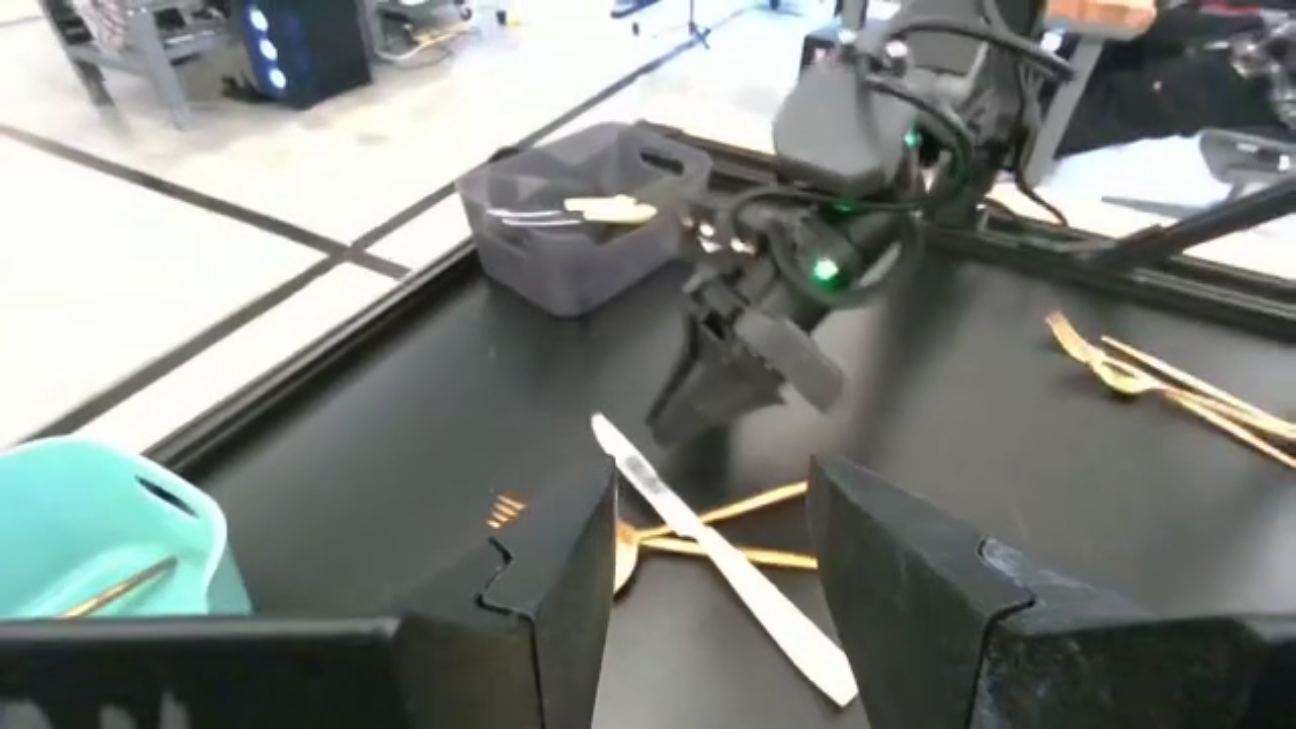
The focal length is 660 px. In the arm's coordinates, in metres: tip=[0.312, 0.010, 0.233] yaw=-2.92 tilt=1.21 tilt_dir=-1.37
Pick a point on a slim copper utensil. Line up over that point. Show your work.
Slim copper utensil: at (128, 586)
Spot straight below the gripper: below the picture
Offset right in the picture ≈ -0.273 m
Offset up in the picture ≈ 0.113 m
Picture right, in the arm's axes = (cos(yaw), sin(yaw)) = (cos(-2.92), sin(-2.92)) = (-0.976, -0.220)
Picture up, in the arm's axes = (-sin(yaw), cos(yaw)) = (0.220, -0.976)
Move = offset right × picture right + offset up × picture up = -0.273 × (-0.976, -0.220) + 0.113 × (0.220, -0.976) = (0.291, -0.050) m
New position = tip + move = (0.312, 0.010) + (0.291, -0.050) = (0.603, -0.040) m
Length of the move = √(0.291² + (-0.050)²) = 0.295 m
Lined up already (within 0.02 m)? 0.295 ≥ 0.02, so no
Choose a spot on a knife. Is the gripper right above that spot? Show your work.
Knife: at (813, 651)
Spot straight below the gripper: below the picture
Offset right in the picture ≈ 0.080 m
Offset up in the picture ≈ 0.086 m
Picture right, in the arm's axes = (cos(yaw), sin(yaw)) = (cos(-2.92), sin(-2.92)) = (-0.976, -0.220)
Picture up, in the arm's axes = (-sin(yaw), cos(yaw)) = (0.220, -0.976)
Move = offset right × picture right + offset up × picture up = 0.080 × (-0.976, -0.220) + 0.086 × (0.220, -0.976) = (-0.059, -0.102) m
New position = tip + move = (0.312, 0.010) + (-0.059, -0.102) = (0.253, -0.092) m
Length of the move = √((-0.059)² + (-0.102)²) = 0.118 m
Lined up (within 0.02 m)? 0.118 ≥ 0.02, so no
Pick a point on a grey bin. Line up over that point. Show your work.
Grey bin: at (570, 266)
Spot straight below the gripper: below the picture
Offset right in the picture ≈ -0.066 m
Offset up in the picture ≈ 0.363 m
Picture right, in the arm's axes = (cos(yaw), sin(yaw)) = (cos(-2.92), sin(-2.92)) = (-0.976, -0.220)
Picture up, in the arm's axes = (-sin(yaw), cos(yaw)) = (0.220, -0.976)
Move = offset right × picture right + offset up × picture up = -0.066 × (-0.976, -0.220) + 0.363 × (0.220, -0.976) = (0.144, -0.340) m
New position = tip + move = (0.312, 0.010) + (0.144, -0.340) = (0.456, -0.330) m
Length of the move = √(0.144² + (-0.340)²) = 0.369 m
Lined up already (within 0.02 m)? 0.369 ≥ 0.02, so no
